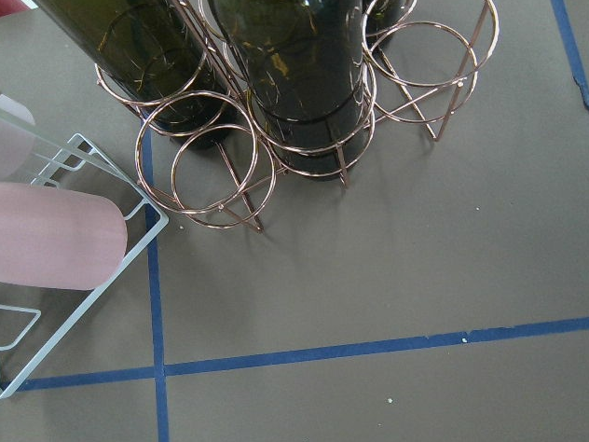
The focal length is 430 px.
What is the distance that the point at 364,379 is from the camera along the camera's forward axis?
0.359m

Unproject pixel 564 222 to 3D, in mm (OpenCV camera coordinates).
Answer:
(223, 1, 357)

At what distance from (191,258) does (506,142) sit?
0.299 m

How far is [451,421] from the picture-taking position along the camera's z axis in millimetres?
344

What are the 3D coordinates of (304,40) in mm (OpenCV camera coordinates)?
(5, -88, 211)

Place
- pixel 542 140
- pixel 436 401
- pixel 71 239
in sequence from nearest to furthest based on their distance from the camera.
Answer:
1. pixel 71 239
2. pixel 436 401
3. pixel 542 140

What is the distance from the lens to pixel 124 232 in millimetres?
343

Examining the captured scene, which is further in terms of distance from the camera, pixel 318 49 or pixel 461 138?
pixel 461 138

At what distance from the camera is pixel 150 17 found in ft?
0.885

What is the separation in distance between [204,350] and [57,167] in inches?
9.34

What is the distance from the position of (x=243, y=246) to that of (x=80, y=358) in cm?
18.4

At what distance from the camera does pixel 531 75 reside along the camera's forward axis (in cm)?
38.3

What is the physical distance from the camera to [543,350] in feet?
1.123

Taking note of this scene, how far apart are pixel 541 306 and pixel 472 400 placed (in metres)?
0.094

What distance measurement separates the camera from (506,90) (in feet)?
1.260

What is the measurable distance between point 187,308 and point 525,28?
39.7 cm

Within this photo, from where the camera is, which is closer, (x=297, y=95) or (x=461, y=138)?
(x=297, y=95)

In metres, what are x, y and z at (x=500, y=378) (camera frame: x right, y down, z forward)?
(0.164, 0.125, 0.344)

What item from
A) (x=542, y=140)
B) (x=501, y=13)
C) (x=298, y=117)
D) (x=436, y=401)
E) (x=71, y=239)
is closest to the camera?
(x=298, y=117)

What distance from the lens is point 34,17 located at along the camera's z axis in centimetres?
47.8

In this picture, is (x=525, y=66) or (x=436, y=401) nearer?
(x=436, y=401)

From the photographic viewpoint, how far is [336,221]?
15.21 inches
